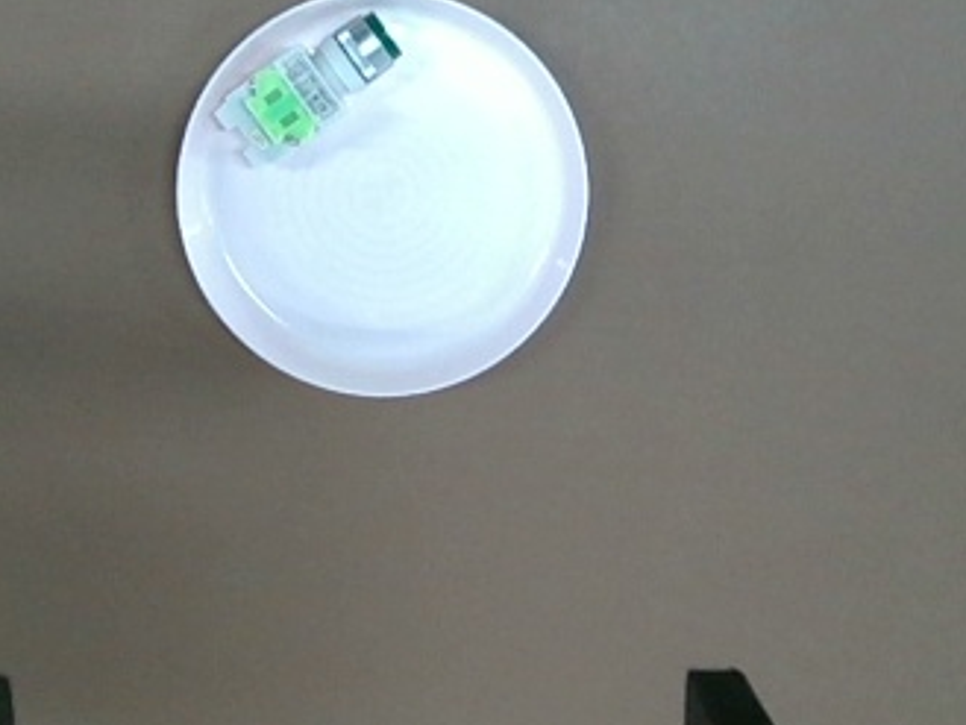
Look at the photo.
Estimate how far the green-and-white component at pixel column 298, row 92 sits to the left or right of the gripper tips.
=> Looks like 41 millimetres left.
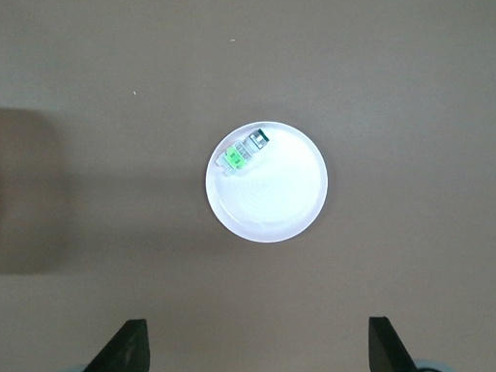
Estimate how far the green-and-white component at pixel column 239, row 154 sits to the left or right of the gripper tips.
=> Looks like 50 millimetres left.
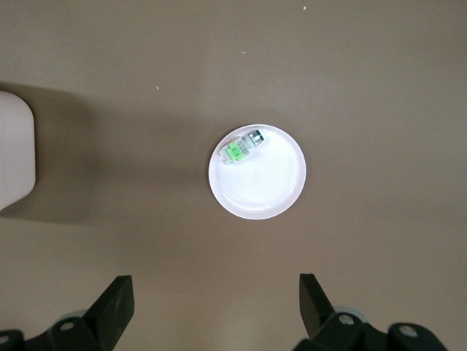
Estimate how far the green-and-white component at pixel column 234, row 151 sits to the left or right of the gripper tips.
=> Looks like 13 millimetres right.
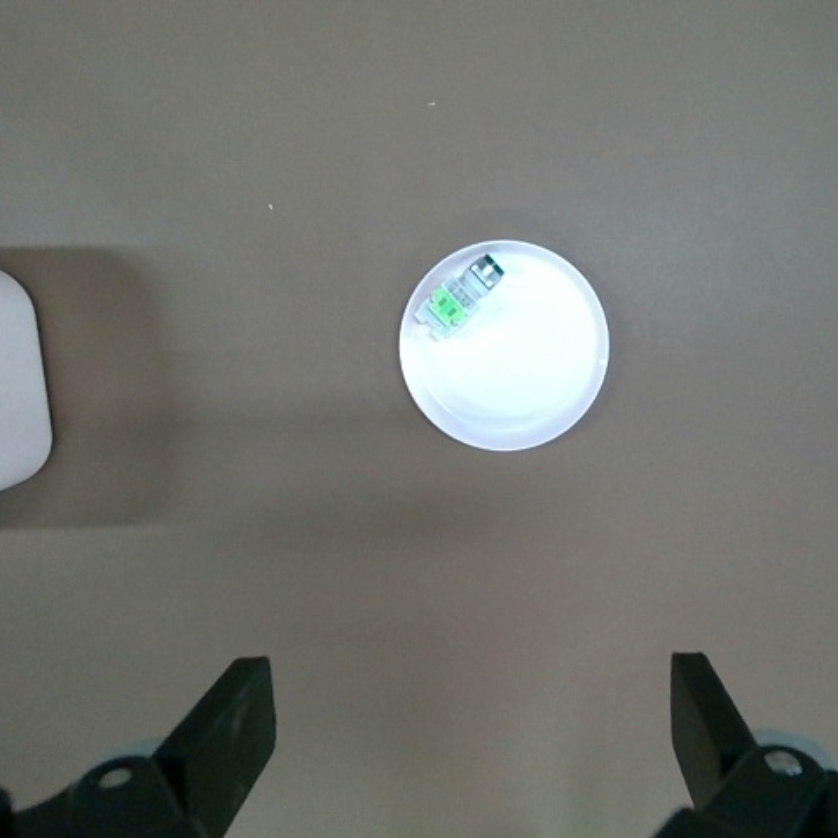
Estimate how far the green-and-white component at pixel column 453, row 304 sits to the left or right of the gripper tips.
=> Looks like 40 millimetres left.
